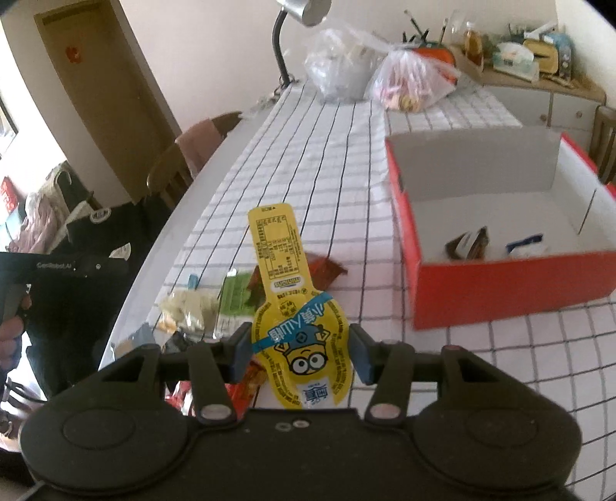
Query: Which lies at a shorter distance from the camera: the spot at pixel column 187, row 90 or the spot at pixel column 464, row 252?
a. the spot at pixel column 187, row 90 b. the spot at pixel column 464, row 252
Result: b
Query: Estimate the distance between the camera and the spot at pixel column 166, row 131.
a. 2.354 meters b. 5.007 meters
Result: a
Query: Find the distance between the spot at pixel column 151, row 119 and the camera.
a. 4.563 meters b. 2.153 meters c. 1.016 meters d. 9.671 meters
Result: b
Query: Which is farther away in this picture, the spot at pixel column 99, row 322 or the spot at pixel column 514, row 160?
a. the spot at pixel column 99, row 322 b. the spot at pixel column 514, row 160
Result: a
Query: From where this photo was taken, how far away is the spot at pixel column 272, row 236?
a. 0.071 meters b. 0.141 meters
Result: b
